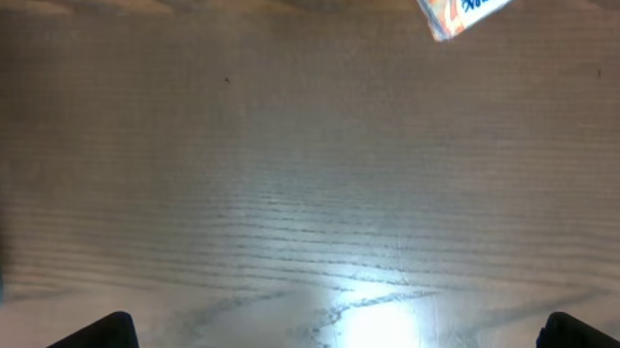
1. Depth to point [8, 173], please. Reply in plain English.
Point [8, 173] sits 0.285 metres from the camera.
2. What's the 3D distance point [371, 83] to point [529, 43]? Reply in plain English.
In the real scene, point [371, 83] and point [529, 43] are separated by 0.096 metres, point to point.
3. Which has the larger distance to the camera, point [529, 43] or point [35, 231]? Reply in plain English.
Seen from the camera, of point [529, 43] and point [35, 231] the further one is point [35, 231].
4. Work out how far point [616, 219] is from point [232, 79]. Reply in plain English.
The actual distance between point [616, 219] and point [232, 79] is close to 0.263 metres.
